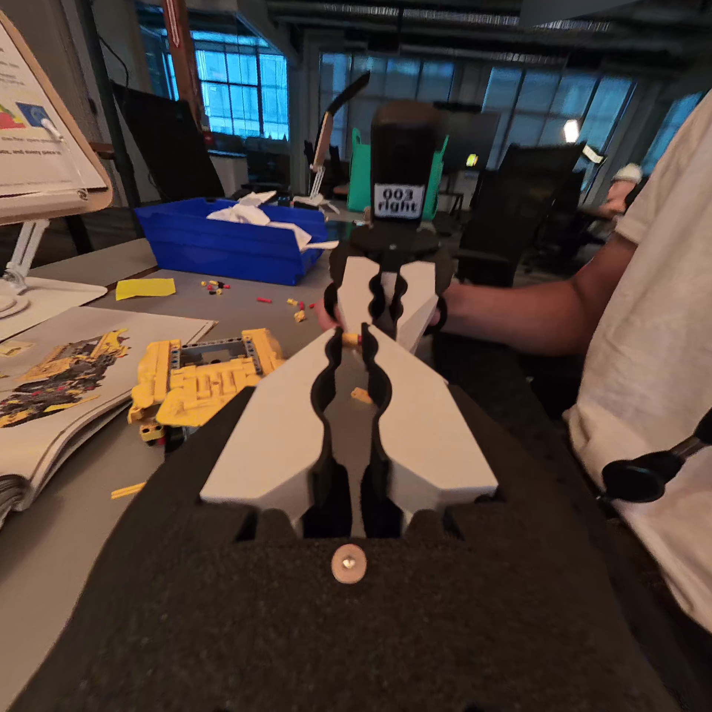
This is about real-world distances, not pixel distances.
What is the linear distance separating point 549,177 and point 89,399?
4.334 ft

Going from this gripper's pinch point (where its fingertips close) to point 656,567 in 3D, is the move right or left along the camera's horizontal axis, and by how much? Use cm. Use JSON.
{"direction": "right", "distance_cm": 20.2}

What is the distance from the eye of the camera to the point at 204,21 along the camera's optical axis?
4412mm

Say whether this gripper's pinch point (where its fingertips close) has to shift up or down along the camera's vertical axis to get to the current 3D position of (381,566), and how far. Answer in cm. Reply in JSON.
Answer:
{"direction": "down", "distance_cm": 4.9}

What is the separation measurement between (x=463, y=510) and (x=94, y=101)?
572.3 centimetres

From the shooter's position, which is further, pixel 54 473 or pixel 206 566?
pixel 54 473

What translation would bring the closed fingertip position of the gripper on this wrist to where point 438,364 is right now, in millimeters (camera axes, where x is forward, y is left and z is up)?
(205, -98, -24)

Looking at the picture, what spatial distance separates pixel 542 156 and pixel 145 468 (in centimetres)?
142.8

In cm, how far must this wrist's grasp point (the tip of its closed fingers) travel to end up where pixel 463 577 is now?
11.7

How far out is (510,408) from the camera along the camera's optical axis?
0.930 ft

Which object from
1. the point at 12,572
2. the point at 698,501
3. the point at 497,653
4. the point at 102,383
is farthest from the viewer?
the point at 102,383

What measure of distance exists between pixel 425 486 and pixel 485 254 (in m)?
1.11

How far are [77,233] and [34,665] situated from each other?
8.501ft

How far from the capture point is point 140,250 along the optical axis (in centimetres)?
63.7

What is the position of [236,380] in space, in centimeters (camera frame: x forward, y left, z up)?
(21.2, 8.5, -1.7)

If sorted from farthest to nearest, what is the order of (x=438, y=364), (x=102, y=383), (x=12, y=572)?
(x=438, y=364)
(x=102, y=383)
(x=12, y=572)

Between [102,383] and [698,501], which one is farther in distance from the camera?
[102,383]

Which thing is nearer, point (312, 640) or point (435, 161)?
point (312, 640)

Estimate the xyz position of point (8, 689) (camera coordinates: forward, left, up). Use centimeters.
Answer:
(13.0, 15.1, -14.5)

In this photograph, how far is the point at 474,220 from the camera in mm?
1358

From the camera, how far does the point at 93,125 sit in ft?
12.05

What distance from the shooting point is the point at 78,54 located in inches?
135.05

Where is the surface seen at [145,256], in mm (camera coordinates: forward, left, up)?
(613, 432, 204)

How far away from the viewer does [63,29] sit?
3273mm

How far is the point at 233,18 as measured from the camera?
4.33 m

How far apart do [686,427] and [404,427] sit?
26.9 cm

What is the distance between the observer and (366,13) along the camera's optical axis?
4386 mm
